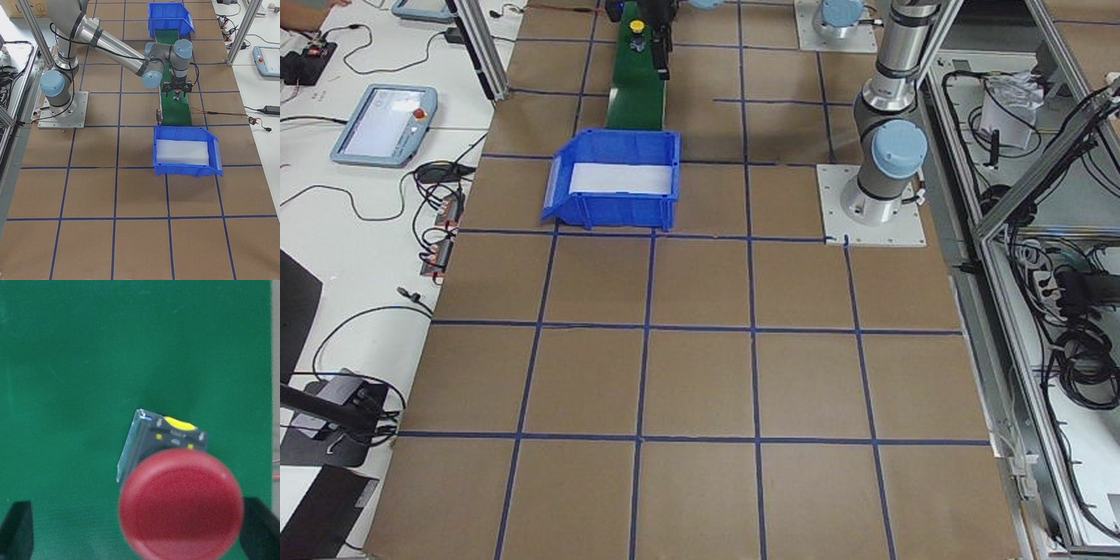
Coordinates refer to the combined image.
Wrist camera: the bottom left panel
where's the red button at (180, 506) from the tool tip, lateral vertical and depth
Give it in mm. Right 16 millimeters, up 13 millimeters and back 26 millimeters
